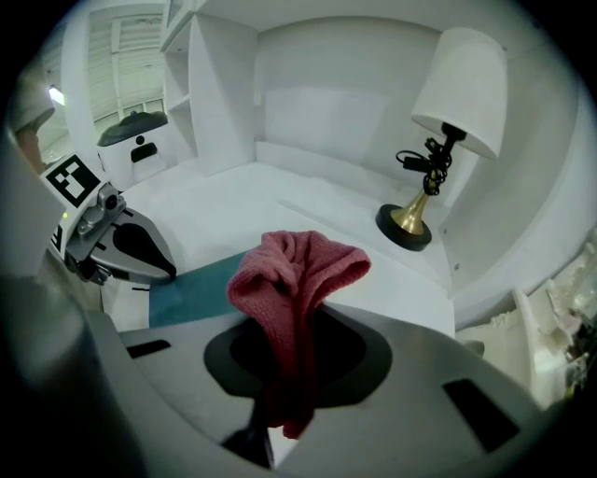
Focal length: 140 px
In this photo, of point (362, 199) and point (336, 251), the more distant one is point (362, 199).
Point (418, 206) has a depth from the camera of 22.8 centimeters.
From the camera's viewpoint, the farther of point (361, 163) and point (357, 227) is point (361, 163).
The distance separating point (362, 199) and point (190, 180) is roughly 53.7 centimeters.
